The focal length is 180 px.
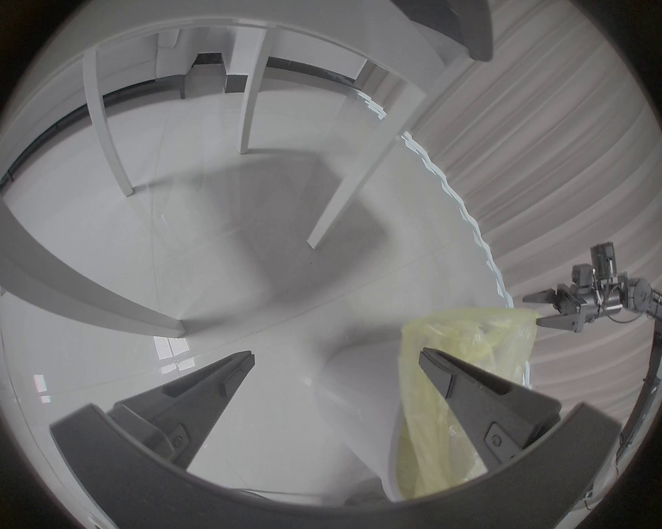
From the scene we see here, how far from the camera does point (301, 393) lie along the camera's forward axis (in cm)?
29.0

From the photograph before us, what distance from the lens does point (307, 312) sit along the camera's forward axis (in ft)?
1.178

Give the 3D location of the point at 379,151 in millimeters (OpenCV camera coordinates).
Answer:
(62, -143, 197)

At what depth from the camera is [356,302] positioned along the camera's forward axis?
1.358 ft

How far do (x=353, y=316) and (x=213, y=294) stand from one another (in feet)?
0.965

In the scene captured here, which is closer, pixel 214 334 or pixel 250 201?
pixel 214 334

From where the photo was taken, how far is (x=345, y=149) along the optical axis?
679mm

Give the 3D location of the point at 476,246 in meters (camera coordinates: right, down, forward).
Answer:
(0.898, -0.117, 0.909)

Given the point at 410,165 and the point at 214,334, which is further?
the point at 410,165

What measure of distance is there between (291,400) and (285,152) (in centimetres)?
67.6

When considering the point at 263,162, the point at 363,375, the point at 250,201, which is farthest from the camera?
the point at 263,162

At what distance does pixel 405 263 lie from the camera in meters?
0.542

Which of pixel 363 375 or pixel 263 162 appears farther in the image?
pixel 263 162

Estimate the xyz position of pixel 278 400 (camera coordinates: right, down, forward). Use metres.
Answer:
(-0.094, 0.244, 0.269)

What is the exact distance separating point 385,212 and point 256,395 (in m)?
0.633

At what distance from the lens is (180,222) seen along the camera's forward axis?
311mm

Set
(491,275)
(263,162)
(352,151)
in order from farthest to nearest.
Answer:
1. (491,275)
2. (352,151)
3. (263,162)

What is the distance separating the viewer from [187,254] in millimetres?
298

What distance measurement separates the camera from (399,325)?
17.31 inches

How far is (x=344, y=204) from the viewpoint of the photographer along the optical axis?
285 millimetres

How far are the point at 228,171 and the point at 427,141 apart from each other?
138.9 cm

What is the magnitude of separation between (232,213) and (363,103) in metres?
1.588

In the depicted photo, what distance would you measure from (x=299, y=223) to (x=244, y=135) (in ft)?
1.001
